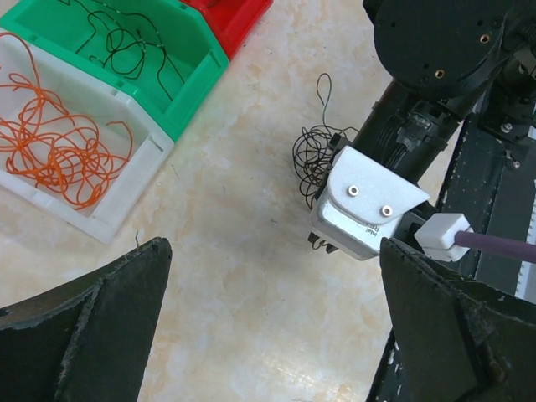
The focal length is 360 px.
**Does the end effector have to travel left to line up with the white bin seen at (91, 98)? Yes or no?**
Yes

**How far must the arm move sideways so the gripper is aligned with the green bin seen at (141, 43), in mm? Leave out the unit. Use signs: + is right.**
-158

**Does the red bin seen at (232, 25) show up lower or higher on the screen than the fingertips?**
Higher

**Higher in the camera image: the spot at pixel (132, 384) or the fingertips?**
The fingertips

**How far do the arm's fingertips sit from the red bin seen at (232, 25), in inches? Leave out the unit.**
13.6

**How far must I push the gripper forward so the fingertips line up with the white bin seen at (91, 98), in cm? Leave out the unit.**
21.1

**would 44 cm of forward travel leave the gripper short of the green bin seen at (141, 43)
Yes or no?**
No

